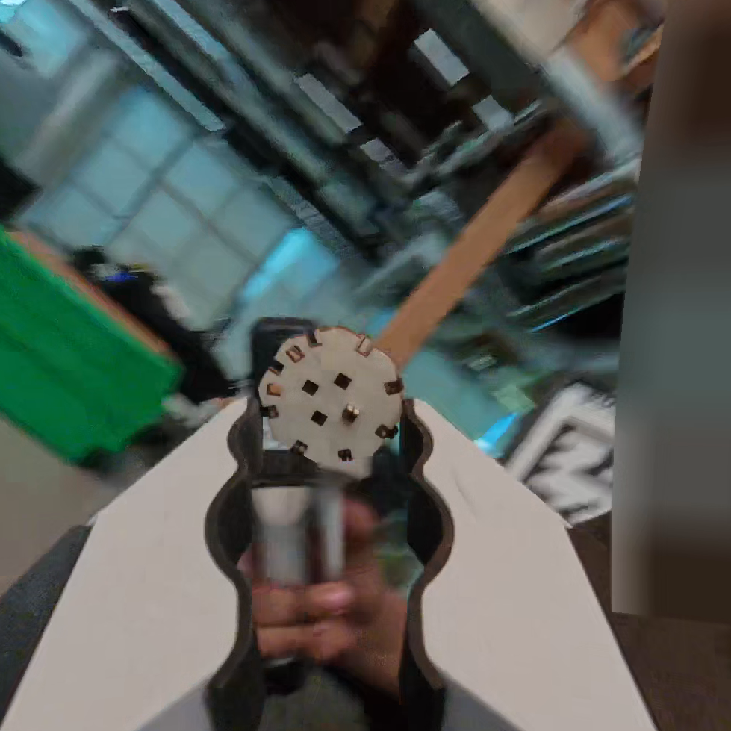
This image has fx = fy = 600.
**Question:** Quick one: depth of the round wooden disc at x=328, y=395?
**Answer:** 14.1 cm.

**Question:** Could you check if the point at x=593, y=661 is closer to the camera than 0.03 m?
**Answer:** No.

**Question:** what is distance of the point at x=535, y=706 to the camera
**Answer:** 6.3 cm.

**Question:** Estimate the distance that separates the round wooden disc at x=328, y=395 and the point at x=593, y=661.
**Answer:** 8.5 cm.

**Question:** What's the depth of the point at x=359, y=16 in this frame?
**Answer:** 420.0 cm.

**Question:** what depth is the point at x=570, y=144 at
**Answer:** 320.0 cm.

